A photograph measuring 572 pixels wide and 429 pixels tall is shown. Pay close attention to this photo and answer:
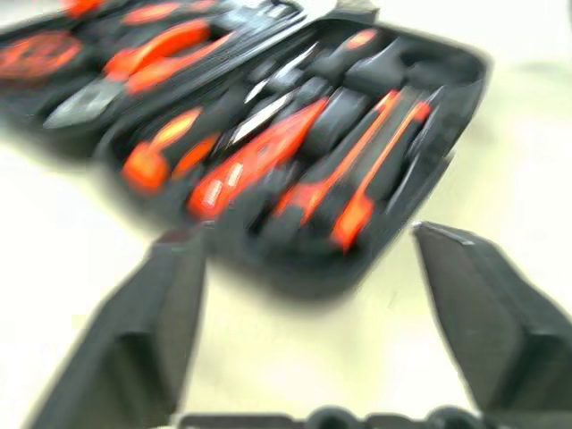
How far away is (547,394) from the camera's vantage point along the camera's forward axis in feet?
0.207

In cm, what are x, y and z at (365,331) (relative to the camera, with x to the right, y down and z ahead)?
(3.2, 4.7, 14.2)

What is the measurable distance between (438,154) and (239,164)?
10.1cm

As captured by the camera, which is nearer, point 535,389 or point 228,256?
point 535,389

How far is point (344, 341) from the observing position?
0.139m

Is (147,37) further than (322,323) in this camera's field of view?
Yes

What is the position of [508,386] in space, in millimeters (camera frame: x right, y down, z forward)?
(42, 33, 67)

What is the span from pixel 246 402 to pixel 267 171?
0.097 m

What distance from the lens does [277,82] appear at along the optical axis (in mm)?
226

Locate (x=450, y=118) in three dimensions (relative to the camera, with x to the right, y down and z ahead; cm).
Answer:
(9.3, -5.5, 20.1)

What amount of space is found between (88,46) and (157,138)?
11.9 centimetres

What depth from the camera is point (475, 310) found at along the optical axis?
7.3cm

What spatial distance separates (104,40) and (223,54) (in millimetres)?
90

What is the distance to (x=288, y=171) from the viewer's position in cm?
17.2

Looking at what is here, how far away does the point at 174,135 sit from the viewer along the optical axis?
0.177 meters

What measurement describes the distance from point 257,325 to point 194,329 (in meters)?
0.064

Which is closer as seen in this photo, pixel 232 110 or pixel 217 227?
pixel 217 227

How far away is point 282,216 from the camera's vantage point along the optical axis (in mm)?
148

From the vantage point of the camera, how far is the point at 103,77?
0.721 ft

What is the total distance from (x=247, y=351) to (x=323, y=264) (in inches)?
1.73

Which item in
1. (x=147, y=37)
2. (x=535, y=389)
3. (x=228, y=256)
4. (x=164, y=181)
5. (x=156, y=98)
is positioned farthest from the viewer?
(x=147, y=37)

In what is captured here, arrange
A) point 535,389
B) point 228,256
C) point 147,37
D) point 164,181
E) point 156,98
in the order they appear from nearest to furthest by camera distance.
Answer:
point 535,389 → point 228,256 → point 164,181 → point 156,98 → point 147,37

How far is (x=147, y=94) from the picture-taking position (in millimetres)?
200
